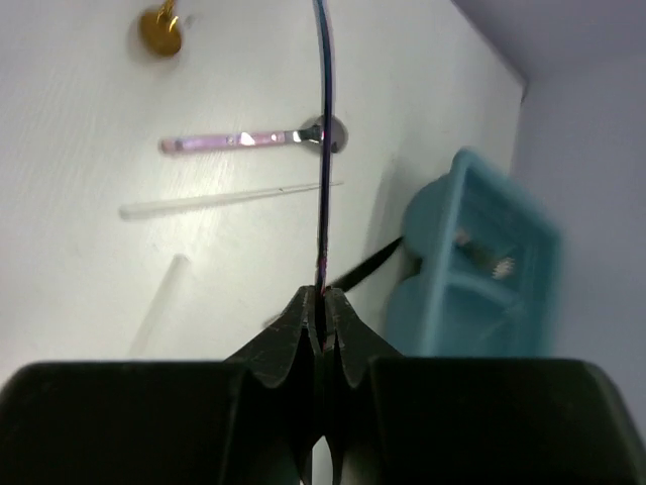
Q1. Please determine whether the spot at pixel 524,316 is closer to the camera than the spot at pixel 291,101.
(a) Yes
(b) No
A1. b

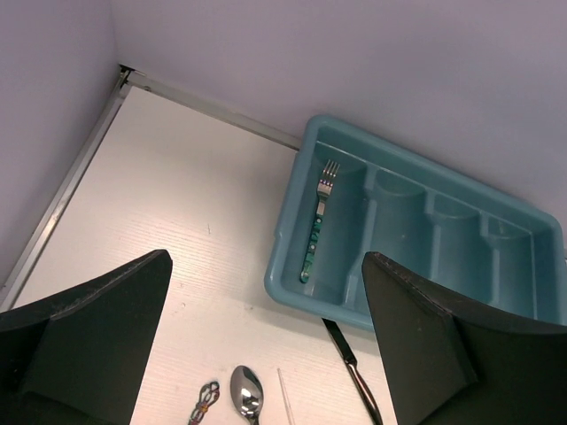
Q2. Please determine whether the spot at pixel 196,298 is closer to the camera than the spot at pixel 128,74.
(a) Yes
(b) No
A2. a

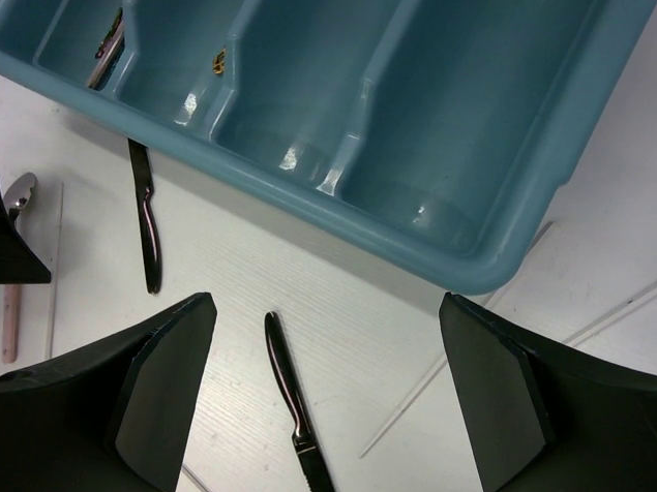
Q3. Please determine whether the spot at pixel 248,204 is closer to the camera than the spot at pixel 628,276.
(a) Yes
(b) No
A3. b

